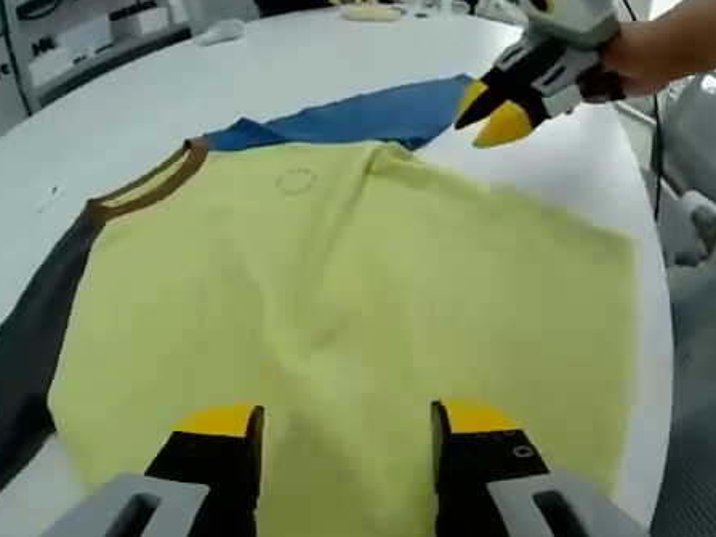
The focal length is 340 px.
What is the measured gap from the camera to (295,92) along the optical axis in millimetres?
402

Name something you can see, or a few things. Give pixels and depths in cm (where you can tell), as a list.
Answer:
- blue sleeve (369, 114): 35.3 cm
- yellow shirt (353, 268): 20.6 cm
- brown collar (143, 181): 26.1 cm
- grey sleeve (7, 382)

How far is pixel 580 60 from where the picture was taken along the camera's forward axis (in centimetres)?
18.3

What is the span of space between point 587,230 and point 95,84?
1005mm

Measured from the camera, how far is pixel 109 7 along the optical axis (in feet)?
4.467

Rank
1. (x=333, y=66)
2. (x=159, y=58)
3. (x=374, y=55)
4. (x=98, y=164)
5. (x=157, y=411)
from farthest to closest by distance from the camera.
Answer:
(x=159, y=58)
(x=374, y=55)
(x=333, y=66)
(x=98, y=164)
(x=157, y=411)

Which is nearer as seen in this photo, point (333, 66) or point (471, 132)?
point (471, 132)

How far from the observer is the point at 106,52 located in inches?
48.67

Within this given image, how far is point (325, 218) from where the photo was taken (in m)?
0.234

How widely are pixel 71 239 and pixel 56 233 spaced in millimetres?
37

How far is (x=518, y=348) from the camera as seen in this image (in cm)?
17.2

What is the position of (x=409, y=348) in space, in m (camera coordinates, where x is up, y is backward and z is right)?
(-0.042, -0.172, 0.027)

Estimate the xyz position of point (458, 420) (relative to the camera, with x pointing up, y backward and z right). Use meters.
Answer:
(-0.048, -0.097, 0.032)

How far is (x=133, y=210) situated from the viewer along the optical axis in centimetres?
23.2

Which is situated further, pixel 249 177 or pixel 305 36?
pixel 305 36

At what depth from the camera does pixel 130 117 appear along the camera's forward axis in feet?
1.229

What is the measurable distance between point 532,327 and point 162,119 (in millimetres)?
460

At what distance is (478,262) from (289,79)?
40.0 cm
